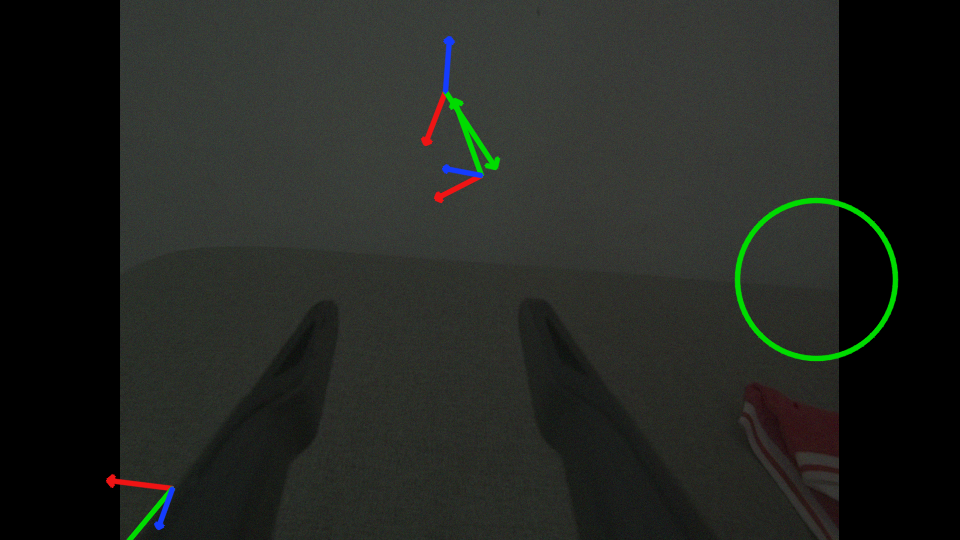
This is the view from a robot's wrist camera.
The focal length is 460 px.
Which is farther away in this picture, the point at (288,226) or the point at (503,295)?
point at (288,226)
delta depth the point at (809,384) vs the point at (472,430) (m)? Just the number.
0.077
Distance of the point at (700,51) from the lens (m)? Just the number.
0.569
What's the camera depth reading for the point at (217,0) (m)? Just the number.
0.509
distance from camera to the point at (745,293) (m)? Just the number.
0.469
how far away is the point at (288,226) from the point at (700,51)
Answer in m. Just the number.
0.558
